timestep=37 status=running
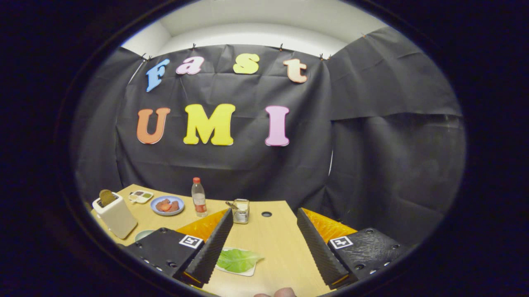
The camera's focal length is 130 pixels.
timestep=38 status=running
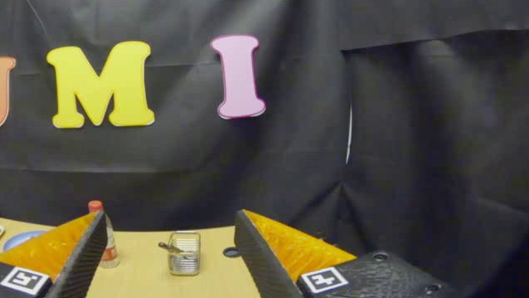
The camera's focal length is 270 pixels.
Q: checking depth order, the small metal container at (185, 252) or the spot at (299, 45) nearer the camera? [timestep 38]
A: small metal container at (185, 252)
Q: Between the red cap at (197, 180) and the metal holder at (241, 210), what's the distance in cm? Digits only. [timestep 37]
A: 25.6
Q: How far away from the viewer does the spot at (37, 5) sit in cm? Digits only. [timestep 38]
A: 53.3
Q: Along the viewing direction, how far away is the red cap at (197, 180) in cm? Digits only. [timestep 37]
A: 51.9
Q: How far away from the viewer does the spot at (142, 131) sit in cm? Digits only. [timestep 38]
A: 81.1
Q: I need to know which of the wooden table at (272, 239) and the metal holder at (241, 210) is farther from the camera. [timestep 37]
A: metal holder
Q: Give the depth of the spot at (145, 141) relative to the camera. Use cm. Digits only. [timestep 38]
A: 82.1
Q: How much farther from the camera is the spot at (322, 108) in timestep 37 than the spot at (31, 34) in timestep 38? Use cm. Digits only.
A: 33.4
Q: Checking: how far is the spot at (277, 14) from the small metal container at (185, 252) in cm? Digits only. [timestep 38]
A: 89.7
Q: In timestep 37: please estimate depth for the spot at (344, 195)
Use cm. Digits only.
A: 73.6
